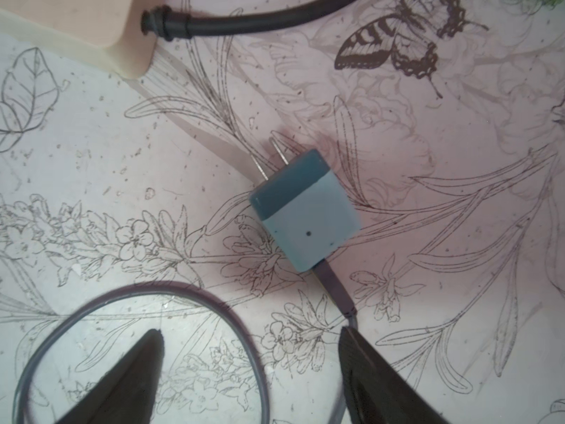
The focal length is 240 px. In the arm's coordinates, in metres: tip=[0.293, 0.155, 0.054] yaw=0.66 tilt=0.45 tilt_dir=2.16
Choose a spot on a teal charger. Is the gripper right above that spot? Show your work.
Teal charger: pixel (299, 202)
Spot straight below the gripper: (249, 297)
Error right in the image ≈ 0.023 m
Error up in the image ≈ 0.053 m
Image right, in the arm's axes = (cos(yaw), sin(yaw)) = (cos(0.66), sin(0.66)) = (0.790, 0.613)
Image up, in the arm's axes = (-sin(yaw), cos(yaw)) = (-0.613, 0.790)
Move = error right * image right + error up * image up = 0.023 * (0.790, 0.613) + 0.053 * (-0.613, 0.790) = (-0.014, 0.056) m
Target = tip + move = (0.293, 0.155) + (-0.014, 0.056) = (0.279, 0.211) m
Length of the move = sqrt((-0.014)^2 + 0.056^2) = 0.058 m
Lined up (within 0.02 m)? 0.058 >= 0.02, so no
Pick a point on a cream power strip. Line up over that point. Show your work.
Cream power strip: pixel (90, 31)
Spot straight below the gripper: (249, 297)
Error right in the image ≈ -0.072 m
Error up in the image ≈ 0.121 m
Image right, in the arm's axes = (cos(yaw), sin(yaw)) = (cos(0.66), sin(0.66)) = (0.790, 0.613)
Image up, in the arm's axes = (-sin(yaw), cos(yaw)) = (-0.613, 0.790)
Move = error right * image right + error up * image up = -0.072 * (0.790, 0.613) + 0.121 * (-0.613, 0.790) = (-0.131, 0.051) m
Target = tip + move = (0.293, 0.155) + (-0.131, 0.051) = (0.162, 0.206) m
Length of the move = sqrt((-0.131)^2 + 0.051^2) = 0.141 m
Already lined up (within 0.02 m)? 0.141 >= 0.02, so no
